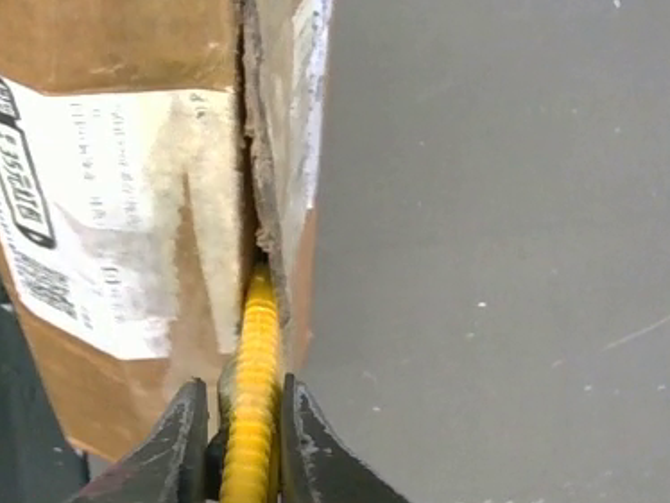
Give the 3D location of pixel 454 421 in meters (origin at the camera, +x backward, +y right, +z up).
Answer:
(-0.343, 0.057, -0.083)

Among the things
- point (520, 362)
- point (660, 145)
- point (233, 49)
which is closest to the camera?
point (233, 49)

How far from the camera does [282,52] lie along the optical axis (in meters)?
0.132

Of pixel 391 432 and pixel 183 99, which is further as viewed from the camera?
pixel 391 432

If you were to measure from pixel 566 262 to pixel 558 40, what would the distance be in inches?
4.31

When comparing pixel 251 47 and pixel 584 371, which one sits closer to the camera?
pixel 251 47

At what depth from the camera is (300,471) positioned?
0.094m

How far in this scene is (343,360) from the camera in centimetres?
32.1

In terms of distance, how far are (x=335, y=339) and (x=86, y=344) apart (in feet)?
0.524

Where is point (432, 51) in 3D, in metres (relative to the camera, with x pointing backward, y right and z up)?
(-0.338, 0.044, 0.092)

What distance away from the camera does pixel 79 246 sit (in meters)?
0.147

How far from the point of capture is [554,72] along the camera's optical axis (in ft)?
1.193

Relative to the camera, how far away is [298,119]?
15.4 centimetres

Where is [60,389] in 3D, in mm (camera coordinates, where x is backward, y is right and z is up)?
(-202, -83, -41)

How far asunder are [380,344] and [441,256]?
51mm

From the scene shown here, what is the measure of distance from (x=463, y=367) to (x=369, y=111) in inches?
5.09

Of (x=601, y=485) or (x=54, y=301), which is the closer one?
(x=54, y=301)

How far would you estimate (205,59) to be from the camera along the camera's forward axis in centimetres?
11.7

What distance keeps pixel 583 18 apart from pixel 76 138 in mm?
311

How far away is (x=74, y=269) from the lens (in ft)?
0.503

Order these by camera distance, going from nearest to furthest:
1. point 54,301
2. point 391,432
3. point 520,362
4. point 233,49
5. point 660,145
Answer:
1. point 233,49
2. point 54,301
3. point 391,432
4. point 520,362
5. point 660,145

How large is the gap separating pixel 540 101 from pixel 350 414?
17.9 centimetres

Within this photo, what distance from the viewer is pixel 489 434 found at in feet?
1.149
